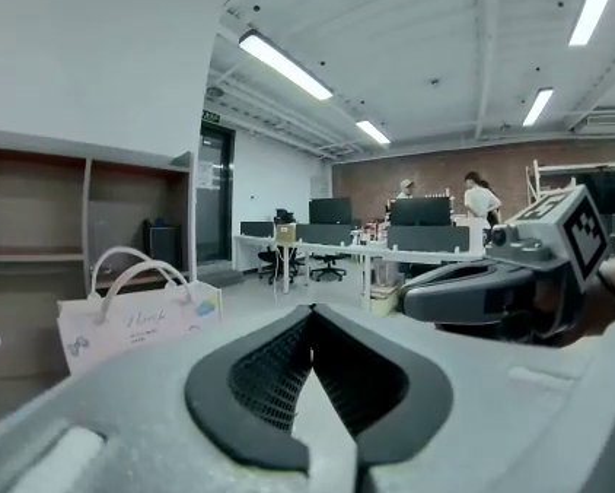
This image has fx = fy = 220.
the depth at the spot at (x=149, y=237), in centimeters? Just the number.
52.3
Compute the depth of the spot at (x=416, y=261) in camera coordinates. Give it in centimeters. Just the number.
208.4
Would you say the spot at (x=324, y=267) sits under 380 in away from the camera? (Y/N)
Y
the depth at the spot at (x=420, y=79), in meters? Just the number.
2.115
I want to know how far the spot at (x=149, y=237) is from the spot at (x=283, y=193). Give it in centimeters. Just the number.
411.9
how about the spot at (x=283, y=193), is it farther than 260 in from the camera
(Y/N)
N
